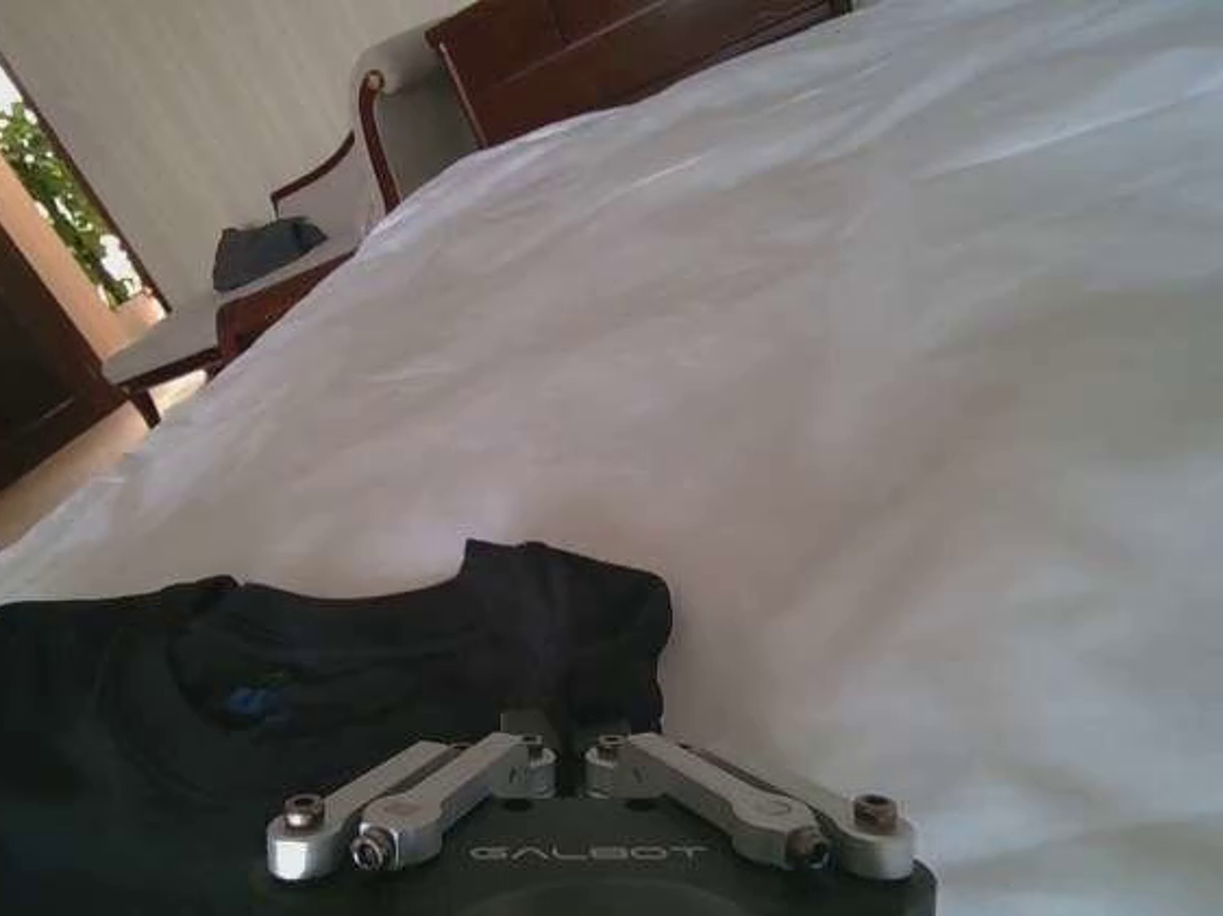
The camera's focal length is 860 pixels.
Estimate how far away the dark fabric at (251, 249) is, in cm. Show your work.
Real size ≈ 45.4 cm
Opposite edges: (214, 266), (311, 222)
Size in the image = √((311 - 214)² + (266 - 222)²) = 107 px
Distance from the camera = focal length · real size / size in the image = 860 · 45.4 / 107 = 364.9 cm
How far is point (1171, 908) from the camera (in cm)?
14.6
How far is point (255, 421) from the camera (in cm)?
59.8
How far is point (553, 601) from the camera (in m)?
0.256
